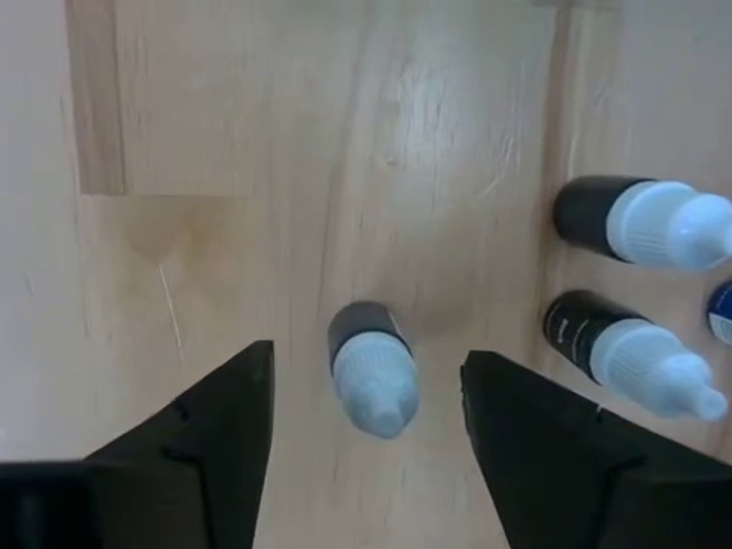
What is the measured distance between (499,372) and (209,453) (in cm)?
5.4

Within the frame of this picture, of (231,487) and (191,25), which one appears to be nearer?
(231,487)

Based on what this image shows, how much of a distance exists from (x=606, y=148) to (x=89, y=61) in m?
0.128

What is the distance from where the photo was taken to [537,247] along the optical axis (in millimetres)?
133

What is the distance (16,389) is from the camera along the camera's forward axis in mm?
126

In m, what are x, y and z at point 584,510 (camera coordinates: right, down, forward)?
(0.029, 0.031, 0.067)

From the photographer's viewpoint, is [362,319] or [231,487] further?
[362,319]

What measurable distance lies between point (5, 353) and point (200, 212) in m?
0.066

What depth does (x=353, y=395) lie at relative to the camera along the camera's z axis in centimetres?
9.5

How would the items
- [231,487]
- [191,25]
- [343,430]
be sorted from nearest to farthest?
1. [231,487]
2. [191,25]
3. [343,430]

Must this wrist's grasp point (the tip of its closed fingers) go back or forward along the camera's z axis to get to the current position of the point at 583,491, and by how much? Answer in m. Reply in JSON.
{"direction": "back", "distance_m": 0.043}

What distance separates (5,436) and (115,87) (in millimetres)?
100

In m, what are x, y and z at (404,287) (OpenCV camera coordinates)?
(0.010, 0.003, 0.132)

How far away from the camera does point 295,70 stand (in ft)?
0.383

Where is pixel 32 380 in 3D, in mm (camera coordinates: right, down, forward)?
(-91, 29, 126)

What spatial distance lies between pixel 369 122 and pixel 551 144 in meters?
0.046

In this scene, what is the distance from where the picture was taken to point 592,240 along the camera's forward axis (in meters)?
0.117

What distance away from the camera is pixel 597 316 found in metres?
0.120

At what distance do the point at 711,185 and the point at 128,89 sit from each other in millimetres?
149

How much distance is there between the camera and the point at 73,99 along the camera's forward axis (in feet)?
0.370

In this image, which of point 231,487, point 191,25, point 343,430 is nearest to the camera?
point 231,487

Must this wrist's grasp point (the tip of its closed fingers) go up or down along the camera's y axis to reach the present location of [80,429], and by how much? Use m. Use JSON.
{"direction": "down", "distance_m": 0.023}

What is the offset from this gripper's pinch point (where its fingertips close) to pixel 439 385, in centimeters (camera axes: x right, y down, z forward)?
(1.9, 1.1, 2.9)

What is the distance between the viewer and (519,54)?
122 mm

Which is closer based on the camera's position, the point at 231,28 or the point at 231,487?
the point at 231,487

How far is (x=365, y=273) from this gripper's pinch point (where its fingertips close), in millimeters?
29

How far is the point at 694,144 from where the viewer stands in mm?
131
